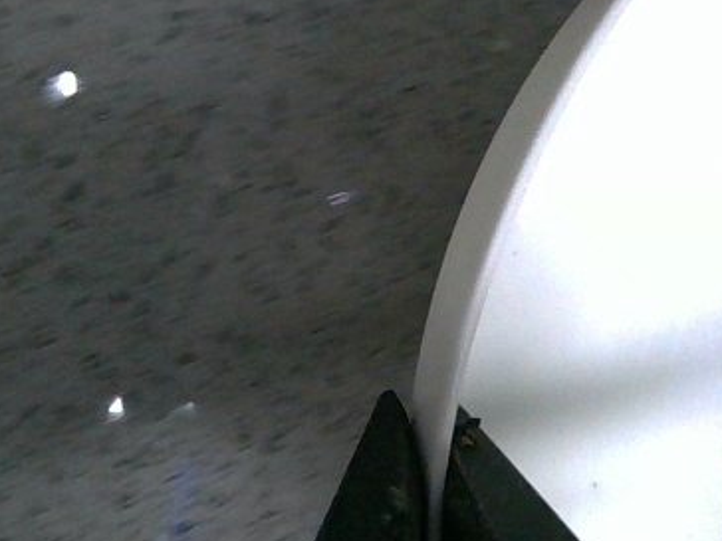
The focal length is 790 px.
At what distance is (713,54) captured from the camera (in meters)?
0.122

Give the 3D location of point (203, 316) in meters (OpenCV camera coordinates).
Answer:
(-0.029, 0.009, 0.146)

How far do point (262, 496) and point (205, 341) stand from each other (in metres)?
0.033

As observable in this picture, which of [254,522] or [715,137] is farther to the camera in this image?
[254,522]

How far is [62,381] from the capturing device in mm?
136

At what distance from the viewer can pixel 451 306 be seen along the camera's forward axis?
8.5 cm

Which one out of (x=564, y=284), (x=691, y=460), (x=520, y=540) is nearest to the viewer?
(x=520, y=540)

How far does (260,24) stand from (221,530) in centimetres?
9.6

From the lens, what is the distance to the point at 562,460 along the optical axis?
11.9 centimetres

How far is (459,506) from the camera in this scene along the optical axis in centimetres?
7.9

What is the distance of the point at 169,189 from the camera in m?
0.142

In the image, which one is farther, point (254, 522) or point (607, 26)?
point (254, 522)

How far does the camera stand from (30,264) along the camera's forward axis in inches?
5.22

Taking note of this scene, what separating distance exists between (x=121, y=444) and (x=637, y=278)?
93 mm

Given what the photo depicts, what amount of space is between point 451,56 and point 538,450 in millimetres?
85

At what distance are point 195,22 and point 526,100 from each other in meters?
0.079

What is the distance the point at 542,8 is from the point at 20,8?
10.6 cm

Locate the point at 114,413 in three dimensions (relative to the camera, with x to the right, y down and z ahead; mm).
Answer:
(-45, 26, 141)

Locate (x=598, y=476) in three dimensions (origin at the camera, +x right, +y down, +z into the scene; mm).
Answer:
(37, 32, 124)

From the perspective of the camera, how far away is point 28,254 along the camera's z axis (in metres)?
0.133

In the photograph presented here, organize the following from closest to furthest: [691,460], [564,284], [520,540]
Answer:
1. [520,540]
2. [564,284]
3. [691,460]

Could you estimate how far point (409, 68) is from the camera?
16.0cm
